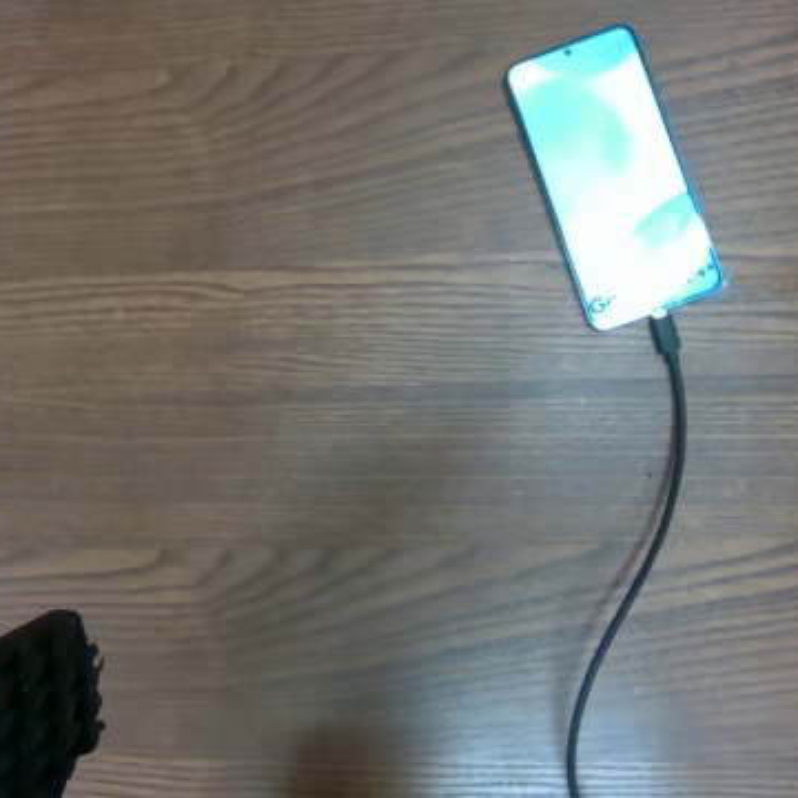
- Looking at this picture, how long is the phone @ (623, 207)?
A. 103 millimeters
B. 348 millimeters
C. 232 millimeters
D. 154 millimeters
- D
- In this picture, how far from the camera is the phone @ (623, 207)?
A. 392 millimeters
B. 228 millimeters
C. 132 millimeters
D. 77 millimeters
- A
- How wide is the phone @ (623, 207), so I know how far to open the claw?
A. 74 millimeters
B. 152 millimeters
- A
